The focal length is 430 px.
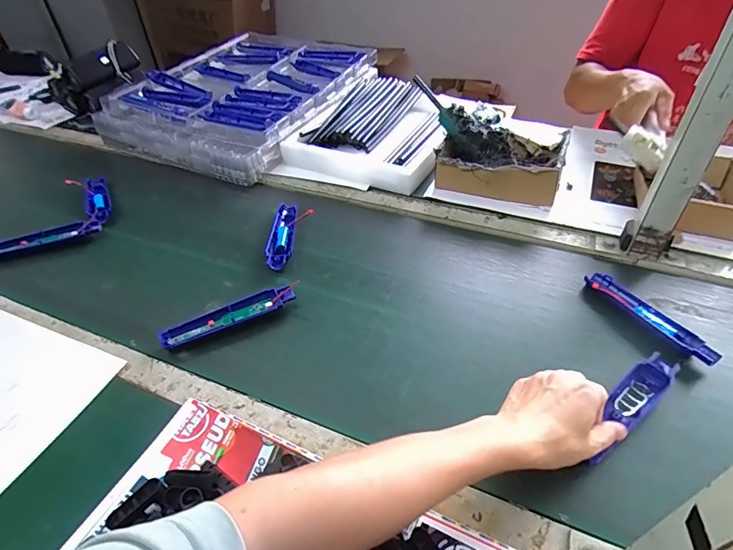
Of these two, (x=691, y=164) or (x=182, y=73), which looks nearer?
(x=691, y=164)

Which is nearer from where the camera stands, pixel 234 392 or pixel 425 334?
pixel 234 392

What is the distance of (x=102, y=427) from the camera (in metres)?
0.481

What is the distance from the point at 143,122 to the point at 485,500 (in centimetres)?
100.0

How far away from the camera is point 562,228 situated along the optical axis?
69.0 centimetres

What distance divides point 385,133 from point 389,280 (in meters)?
0.423

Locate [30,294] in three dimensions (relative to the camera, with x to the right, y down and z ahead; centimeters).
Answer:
(-52.6, 3.1, 66.7)

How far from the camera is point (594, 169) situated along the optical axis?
825 mm

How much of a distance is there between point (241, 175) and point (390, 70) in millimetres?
1819

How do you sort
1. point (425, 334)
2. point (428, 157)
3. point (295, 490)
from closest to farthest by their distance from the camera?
point (295, 490) < point (425, 334) < point (428, 157)

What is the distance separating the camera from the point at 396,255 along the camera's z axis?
65.0 cm

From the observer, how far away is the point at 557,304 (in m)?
0.586

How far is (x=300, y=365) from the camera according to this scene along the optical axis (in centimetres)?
52.4

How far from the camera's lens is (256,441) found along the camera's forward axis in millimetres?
426

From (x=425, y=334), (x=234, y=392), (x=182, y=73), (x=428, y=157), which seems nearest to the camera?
(x=234, y=392)

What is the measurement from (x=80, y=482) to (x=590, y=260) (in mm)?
722

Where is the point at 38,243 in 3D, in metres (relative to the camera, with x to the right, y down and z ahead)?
(-0.545, -0.052, 0.707)

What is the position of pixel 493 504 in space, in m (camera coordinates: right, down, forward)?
(0.117, 0.210, 0.390)

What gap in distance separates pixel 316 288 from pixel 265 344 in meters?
0.109

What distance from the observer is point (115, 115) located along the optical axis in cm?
97.6

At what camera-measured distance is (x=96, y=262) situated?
0.673 m

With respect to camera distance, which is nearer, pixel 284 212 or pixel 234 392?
pixel 234 392

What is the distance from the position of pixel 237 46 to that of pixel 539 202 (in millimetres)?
1024
